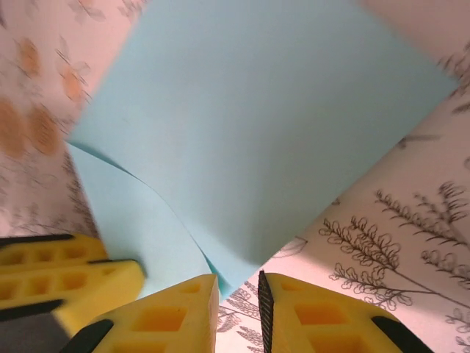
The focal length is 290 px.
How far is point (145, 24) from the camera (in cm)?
11.2
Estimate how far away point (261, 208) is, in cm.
10.7
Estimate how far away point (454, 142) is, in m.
0.07
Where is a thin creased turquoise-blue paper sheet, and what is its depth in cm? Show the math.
Position in the image: (247, 109)
Opposite edges: (142, 17), (321, 210)
Size in the image = sqrt((321 - 142)^2 + (210 - 17)^2) = 263 px
Physical size: about 10.0 cm
Distance from the camera = focal length * physical size / size in the image = 290 * 10.0 / 263 = 11.0 cm
